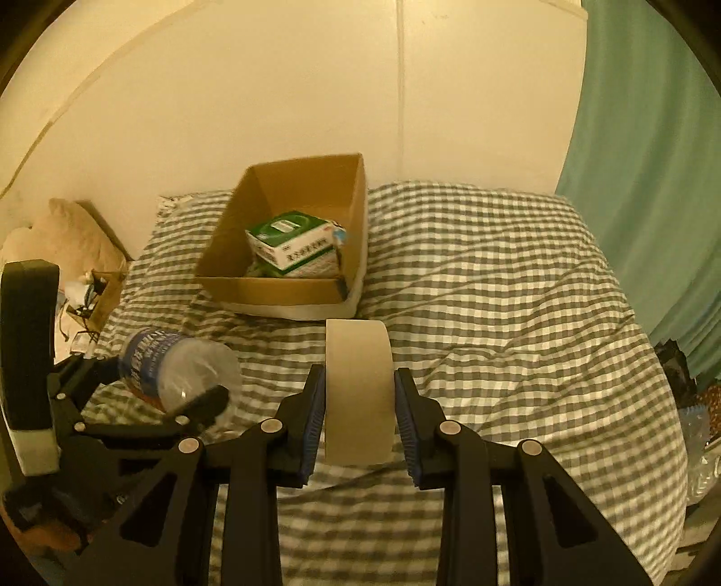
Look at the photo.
The camera sees the spot at pixel 339,118 at a depth of 0.386m.
The spot at pixel 499,122 appears at a camera distance of 0.361m.
The spot at pixel 412,418 lies at roughly 0.084m from the camera.
The distance from the camera to the spot at pixel 422,506 is 0.185m.
Going straight from the spot at pixel 499,122 to the spot at pixel 462,284 covers 0.303m.
Of the two, the spot at pixel 495,376 and the spot at pixel 152,290, the farther is the spot at pixel 152,290.
The spot at pixel 462,284 appears at a camera distance of 0.348m.
